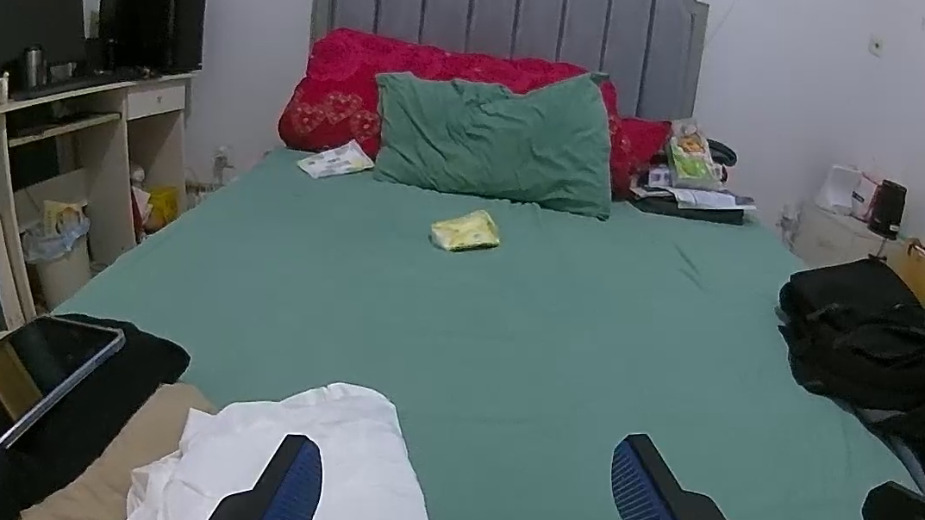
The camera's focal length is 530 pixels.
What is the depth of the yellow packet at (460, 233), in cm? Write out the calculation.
Physical size ≈ 12.6 cm
Edges: (430, 239), (496, 227)
Apparent size = √((496 - 430)² + (239 - 227)²) = 67 px
Depth = focal length × physical size / apparent size = 530 × 12.6 / 67 = 99.7 cm
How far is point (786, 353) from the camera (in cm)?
74.2
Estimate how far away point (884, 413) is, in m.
0.545
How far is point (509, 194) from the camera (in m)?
1.290
